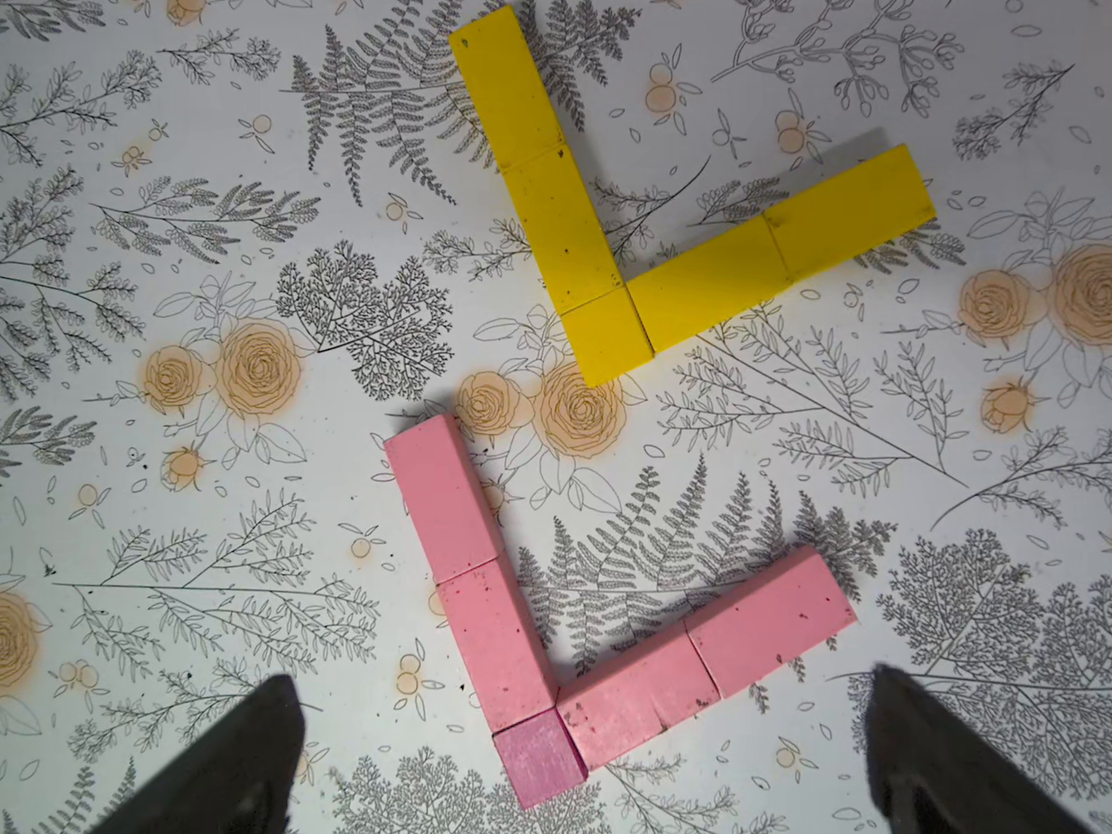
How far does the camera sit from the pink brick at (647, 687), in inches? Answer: 9.1 in or so.
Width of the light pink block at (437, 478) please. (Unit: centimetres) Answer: My estimate is 3.2 cm.
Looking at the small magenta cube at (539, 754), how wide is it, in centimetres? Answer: 3.0 cm or so.
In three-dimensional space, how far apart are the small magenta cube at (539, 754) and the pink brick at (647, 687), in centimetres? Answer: It's about 5.2 cm.
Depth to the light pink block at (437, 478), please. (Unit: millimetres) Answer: 240 mm or so.
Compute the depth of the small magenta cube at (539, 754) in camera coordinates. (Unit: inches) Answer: It's about 9.2 in away.
